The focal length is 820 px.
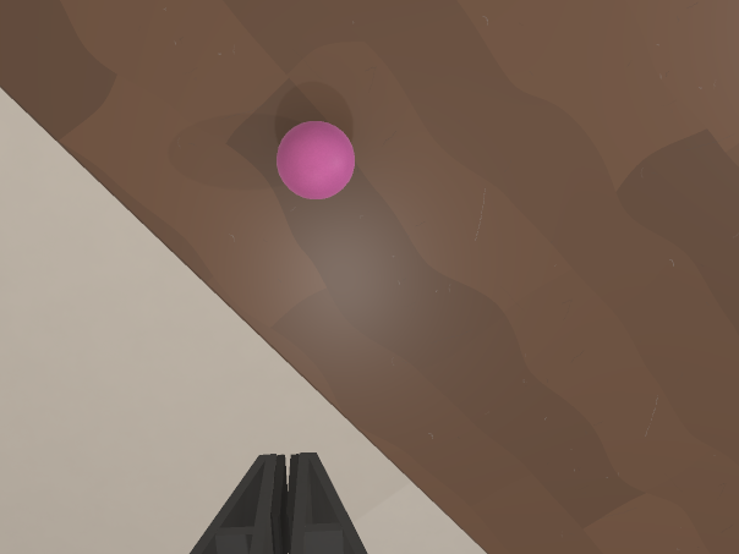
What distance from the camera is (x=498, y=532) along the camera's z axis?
0.545 m

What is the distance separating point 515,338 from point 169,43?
25.4cm

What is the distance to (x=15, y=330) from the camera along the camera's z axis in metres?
1.469

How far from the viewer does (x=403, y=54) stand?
16.41 inches

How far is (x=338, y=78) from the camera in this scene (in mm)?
420

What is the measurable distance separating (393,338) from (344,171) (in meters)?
0.120

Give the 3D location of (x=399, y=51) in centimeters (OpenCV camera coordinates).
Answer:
(1.5, -11.4, 41.6)

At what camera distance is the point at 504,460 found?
52.2cm

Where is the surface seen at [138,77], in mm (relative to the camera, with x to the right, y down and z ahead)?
(-117, -102, 415)

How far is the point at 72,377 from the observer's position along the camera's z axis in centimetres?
151.3

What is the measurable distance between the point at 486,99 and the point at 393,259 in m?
0.101

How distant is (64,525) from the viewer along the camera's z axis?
1649 millimetres

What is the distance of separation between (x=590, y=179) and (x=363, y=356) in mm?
164

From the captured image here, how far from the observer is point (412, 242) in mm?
459

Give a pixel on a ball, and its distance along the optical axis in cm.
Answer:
(316, 159), 39.7 cm
